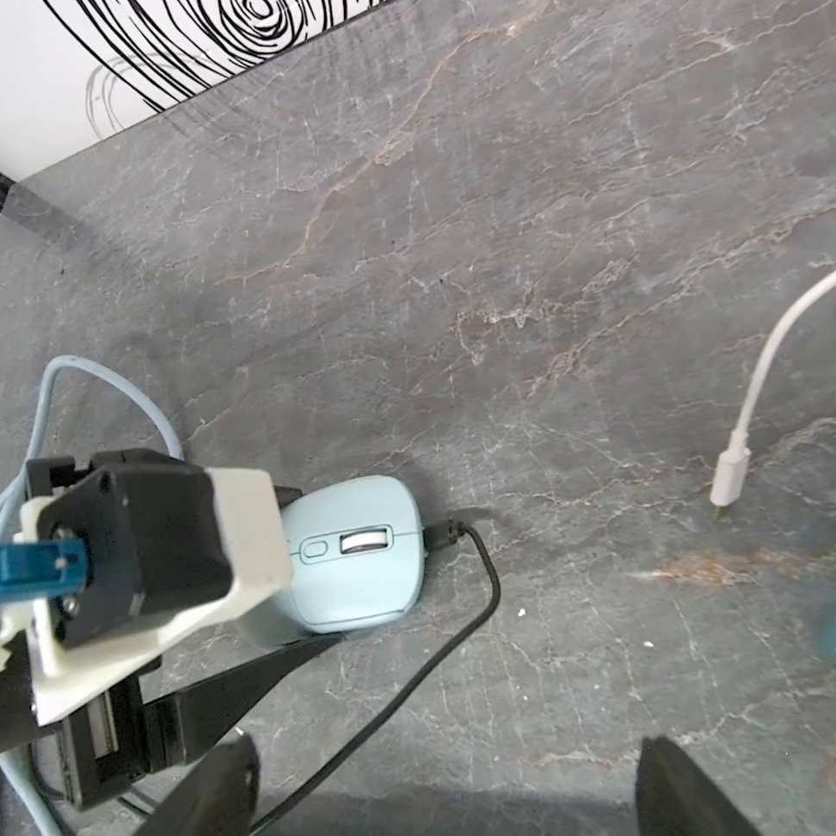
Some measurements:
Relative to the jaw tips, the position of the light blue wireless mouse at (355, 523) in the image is higher.
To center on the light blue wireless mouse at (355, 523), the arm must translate left.
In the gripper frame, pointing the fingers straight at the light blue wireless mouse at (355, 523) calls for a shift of 3.8 centimeters left and 4.5 centimeters down.
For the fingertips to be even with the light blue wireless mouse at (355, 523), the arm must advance 13.3 centimeters.
